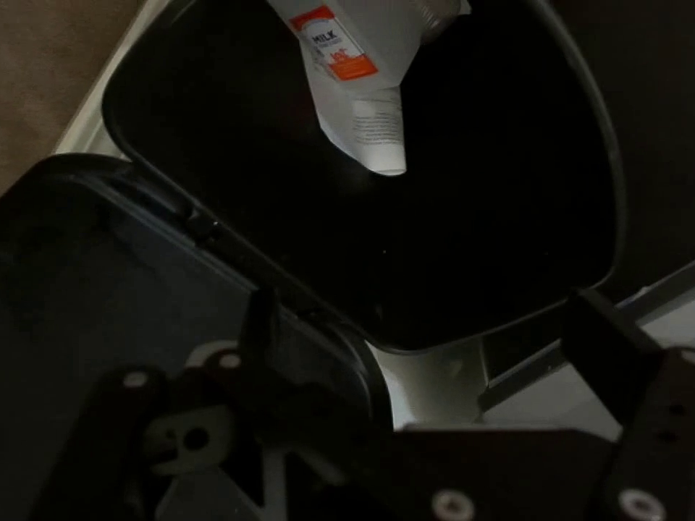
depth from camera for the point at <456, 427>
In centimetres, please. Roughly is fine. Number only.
10
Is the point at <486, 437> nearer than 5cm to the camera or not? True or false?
False.
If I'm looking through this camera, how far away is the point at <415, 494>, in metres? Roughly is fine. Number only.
0.07
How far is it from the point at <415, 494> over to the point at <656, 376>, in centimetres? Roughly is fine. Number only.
7
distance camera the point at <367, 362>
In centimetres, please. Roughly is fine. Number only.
52
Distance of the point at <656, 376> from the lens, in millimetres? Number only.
112
